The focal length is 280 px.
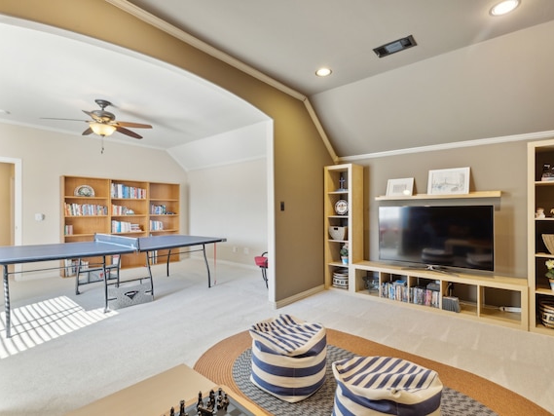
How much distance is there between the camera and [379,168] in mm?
4222

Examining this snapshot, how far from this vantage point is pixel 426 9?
2.15m

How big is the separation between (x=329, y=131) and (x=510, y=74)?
208cm

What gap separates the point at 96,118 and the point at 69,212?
263 cm

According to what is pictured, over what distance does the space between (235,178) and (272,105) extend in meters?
2.86

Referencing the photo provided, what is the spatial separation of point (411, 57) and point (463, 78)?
60 centimetres

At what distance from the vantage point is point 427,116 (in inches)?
134

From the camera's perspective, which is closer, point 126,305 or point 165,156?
point 126,305

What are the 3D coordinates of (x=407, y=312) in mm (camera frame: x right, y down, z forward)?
(1542, 1232, 3327)

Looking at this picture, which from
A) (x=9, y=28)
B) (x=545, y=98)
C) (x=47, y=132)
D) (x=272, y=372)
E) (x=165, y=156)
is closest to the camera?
(x=272, y=372)

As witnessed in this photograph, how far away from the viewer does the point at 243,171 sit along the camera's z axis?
5.90m

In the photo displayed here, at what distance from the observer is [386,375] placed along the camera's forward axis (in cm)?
154

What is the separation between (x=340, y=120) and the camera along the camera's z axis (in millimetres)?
3939

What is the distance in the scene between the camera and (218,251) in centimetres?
643

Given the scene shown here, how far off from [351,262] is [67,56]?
159 inches

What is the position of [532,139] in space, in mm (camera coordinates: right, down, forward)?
(2857, -763, 3155)

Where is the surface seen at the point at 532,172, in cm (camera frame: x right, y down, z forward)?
(251, -34, 277)

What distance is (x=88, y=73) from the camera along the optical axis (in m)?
3.07

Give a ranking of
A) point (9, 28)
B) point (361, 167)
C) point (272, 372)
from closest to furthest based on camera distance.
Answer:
point (272, 372), point (9, 28), point (361, 167)

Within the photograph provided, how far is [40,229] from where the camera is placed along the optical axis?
16.4ft

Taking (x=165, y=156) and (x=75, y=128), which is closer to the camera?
(x=75, y=128)

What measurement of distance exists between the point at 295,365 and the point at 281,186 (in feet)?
7.15

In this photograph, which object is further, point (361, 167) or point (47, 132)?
point (47, 132)
